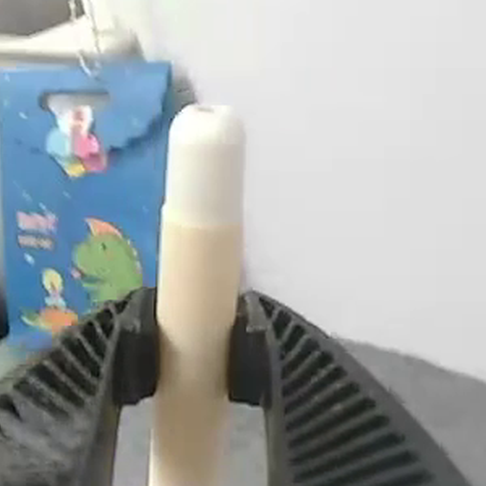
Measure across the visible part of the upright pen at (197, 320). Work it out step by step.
True size ≈ 1.3 cm
Opposite edges: (158, 316), (232, 324)
Size in pixels = √((232 − 158)² + (324 − 316)²) = 74 px
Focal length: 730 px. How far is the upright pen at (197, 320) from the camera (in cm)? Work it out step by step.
Distance = focal length × true size / size in pixels = 730 × 1.3 / 74 = 12.8 cm
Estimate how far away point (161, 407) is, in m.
0.13
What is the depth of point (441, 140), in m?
0.54
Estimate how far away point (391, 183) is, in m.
0.58
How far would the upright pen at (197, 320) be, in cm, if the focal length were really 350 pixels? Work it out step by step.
Distance = focal length × true size / size in pixels = 350 × 1.3 / 74 = 6.1 cm
